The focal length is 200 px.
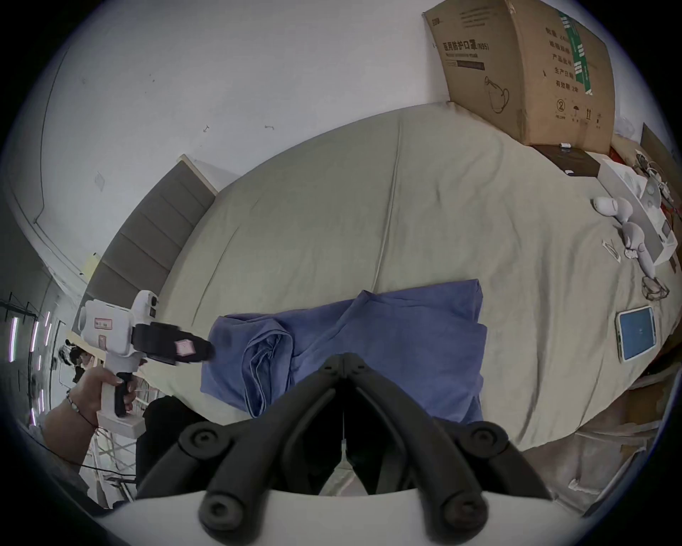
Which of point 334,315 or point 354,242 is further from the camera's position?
point 354,242

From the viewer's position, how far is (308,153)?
2.471 feet

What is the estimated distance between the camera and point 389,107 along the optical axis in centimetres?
76.0

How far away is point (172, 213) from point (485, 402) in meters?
1.364

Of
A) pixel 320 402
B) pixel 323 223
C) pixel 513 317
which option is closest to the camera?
pixel 320 402

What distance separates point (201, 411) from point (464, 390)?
449 millimetres

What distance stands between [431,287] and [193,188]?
4.520 ft

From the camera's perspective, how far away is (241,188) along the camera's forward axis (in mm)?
892

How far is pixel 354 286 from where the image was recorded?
301 millimetres

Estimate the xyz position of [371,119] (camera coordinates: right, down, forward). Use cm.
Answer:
(14.2, -71.0, 75.0)

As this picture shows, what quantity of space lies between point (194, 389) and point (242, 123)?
120.2cm

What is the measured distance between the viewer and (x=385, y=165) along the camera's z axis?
1.502 feet

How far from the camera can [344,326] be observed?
0.262m

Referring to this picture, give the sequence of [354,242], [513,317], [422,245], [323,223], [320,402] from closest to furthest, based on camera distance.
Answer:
[320,402], [513,317], [422,245], [354,242], [323,223]

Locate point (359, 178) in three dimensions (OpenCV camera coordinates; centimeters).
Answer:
(4.6, -23.5, 46.6)

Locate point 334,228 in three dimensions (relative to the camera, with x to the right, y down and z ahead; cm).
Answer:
(-1.3, -9.0, 39.4)

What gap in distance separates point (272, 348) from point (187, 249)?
34.22 inches

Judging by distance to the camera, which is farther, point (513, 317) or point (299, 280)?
point (299, 280)

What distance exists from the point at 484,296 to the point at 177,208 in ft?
4.401

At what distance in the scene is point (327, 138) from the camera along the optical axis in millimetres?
791

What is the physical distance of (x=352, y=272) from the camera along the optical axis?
31.8 centimetres

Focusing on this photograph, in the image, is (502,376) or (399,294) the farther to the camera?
(399,294)

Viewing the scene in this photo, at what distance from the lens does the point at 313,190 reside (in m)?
0.523
